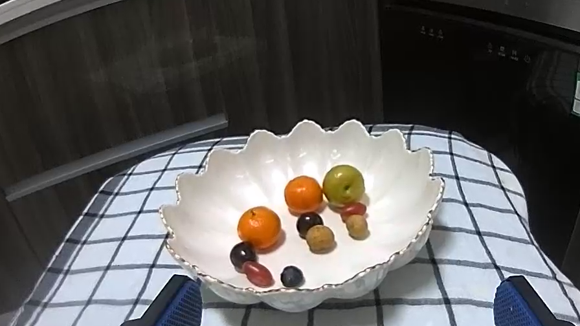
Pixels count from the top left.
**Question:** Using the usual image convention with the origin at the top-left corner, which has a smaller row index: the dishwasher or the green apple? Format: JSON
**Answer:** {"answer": "the dishwasher"}

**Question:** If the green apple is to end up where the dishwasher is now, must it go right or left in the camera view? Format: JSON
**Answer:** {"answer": "right"}

